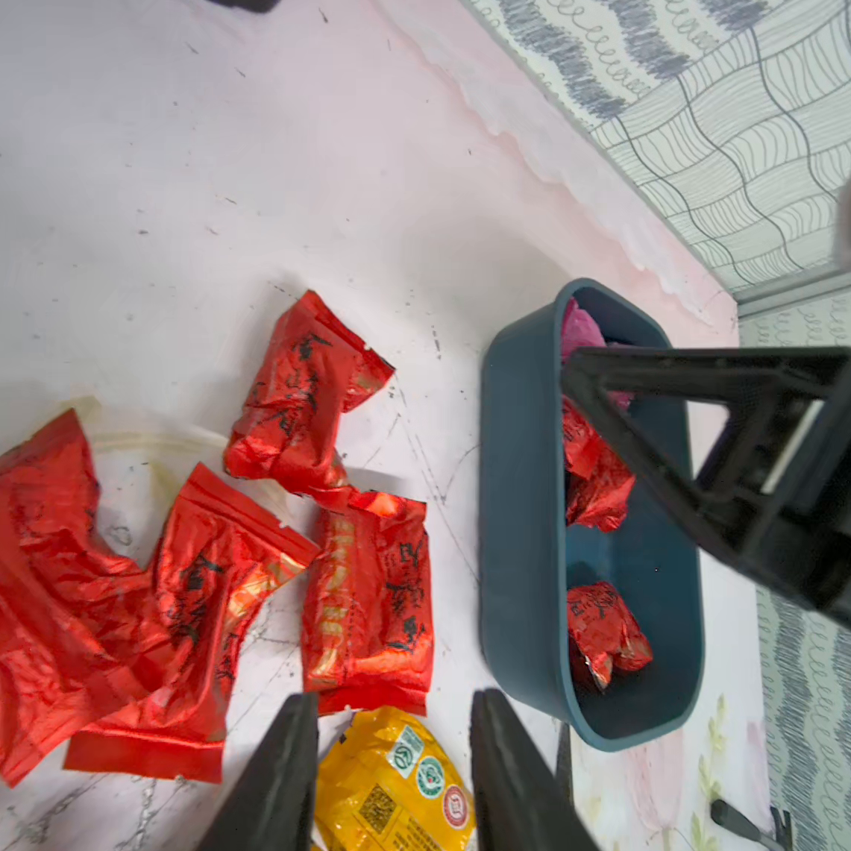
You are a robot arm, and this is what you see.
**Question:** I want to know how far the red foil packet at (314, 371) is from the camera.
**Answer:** 21.1 cm.

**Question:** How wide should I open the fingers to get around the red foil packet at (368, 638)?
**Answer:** 5.3 cm.

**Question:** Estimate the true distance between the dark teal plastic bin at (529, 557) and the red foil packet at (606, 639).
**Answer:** 9.7 cm.

